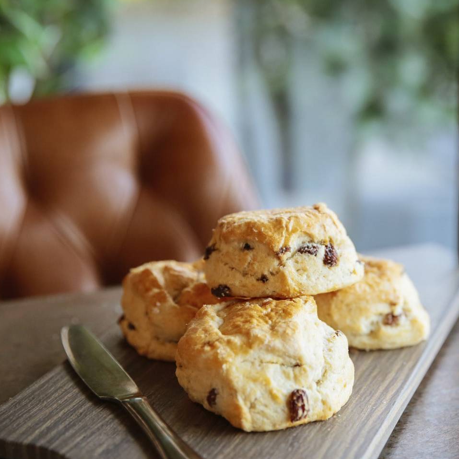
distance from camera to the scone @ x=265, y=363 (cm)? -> 43.3 cm.
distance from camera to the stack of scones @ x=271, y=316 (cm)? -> 45.0 cm.
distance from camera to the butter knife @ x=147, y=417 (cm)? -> 43.4 cm.
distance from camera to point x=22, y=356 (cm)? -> 55.7 cm.
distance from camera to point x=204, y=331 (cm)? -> 45.0 cm.
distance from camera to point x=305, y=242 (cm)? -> 48.1 cm.
